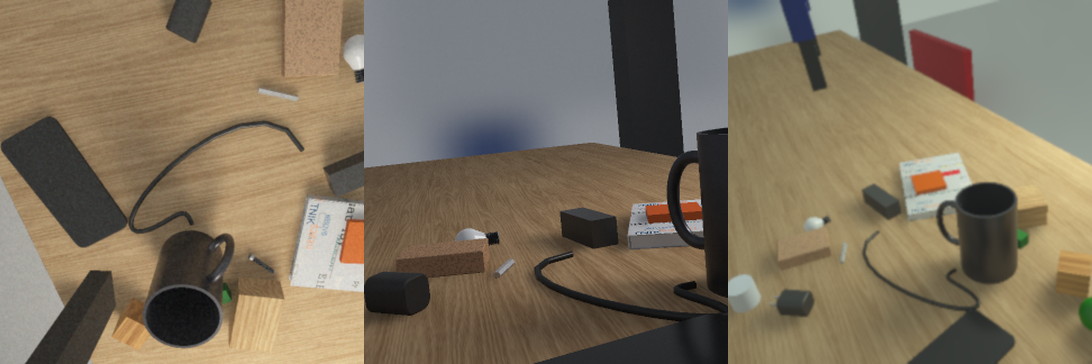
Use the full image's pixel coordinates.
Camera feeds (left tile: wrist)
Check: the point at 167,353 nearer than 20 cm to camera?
No.
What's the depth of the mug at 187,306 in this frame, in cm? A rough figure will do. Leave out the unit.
44
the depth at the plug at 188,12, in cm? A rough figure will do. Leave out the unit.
36
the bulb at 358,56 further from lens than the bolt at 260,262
No.
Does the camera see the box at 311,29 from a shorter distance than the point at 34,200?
Yes.
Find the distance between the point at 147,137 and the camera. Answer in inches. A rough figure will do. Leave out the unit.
17
